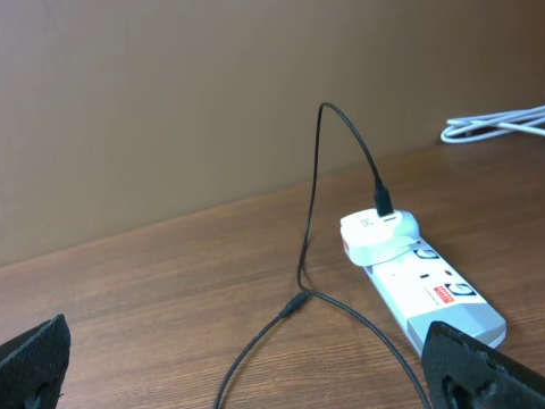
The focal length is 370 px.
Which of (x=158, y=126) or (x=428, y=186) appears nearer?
(x=428, y=186)

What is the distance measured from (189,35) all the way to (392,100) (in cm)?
32.7

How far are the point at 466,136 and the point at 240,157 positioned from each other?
36.2cm

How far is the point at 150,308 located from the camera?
43.1cm

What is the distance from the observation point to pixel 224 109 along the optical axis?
57.4 centimetres

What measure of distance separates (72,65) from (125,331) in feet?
1.290

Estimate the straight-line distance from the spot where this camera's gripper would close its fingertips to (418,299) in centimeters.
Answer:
25.0

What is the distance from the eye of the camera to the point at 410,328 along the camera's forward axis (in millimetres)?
292

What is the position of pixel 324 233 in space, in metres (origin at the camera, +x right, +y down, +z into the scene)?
(0.065, 0.037, 0.477)

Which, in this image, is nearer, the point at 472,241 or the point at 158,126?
the point at 472,241

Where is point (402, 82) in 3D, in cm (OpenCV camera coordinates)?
(20.0, -18.9, 58.2)

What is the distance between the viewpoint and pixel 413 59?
1.867ft

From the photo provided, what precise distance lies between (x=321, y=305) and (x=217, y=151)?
0.333 meters

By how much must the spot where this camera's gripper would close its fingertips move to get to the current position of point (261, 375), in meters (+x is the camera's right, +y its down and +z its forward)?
(-0.002, 0.109, 0.214)

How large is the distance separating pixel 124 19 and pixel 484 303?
1.795 feet

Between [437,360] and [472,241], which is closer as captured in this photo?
[437,360]

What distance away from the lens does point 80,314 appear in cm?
45.7

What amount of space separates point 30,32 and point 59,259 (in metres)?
0.367

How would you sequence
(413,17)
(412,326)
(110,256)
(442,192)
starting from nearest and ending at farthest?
(412,326) < (442,192) < (413,17) < (110,256)

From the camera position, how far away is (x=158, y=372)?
340 millimetres

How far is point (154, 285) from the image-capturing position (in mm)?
471

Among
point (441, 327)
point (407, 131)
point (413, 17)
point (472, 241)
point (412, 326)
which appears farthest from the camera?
point (407, 131)

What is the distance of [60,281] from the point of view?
0.549 metres

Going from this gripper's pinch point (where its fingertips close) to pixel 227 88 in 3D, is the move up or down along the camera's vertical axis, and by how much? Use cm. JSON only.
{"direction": "up", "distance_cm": 21.3}

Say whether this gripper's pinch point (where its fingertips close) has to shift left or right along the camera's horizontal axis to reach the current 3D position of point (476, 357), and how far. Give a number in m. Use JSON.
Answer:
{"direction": "right", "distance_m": 0.048}

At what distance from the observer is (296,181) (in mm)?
638

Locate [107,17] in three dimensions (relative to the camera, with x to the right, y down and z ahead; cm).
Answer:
(-23.5, -26.5, 50.3)
